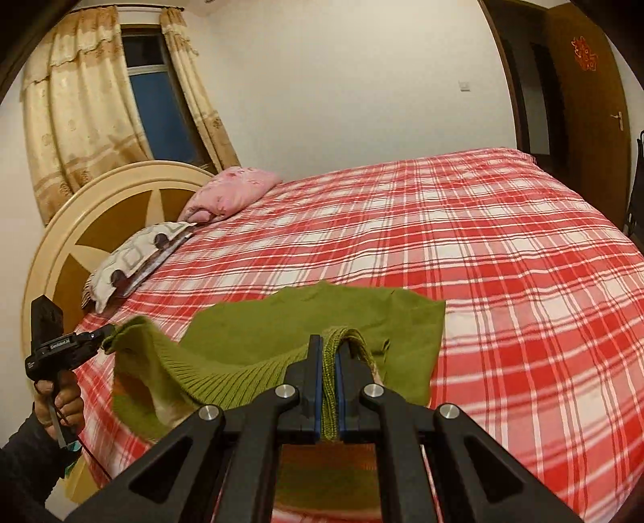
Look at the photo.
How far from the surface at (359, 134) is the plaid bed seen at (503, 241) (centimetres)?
About 167 cm
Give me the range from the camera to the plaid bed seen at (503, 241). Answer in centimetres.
About 38 cm
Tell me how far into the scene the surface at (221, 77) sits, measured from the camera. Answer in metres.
About 1.40 m
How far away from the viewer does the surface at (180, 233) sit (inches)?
About 38 in
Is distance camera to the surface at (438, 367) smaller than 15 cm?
Nope
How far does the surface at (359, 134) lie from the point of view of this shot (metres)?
About 1.68 m
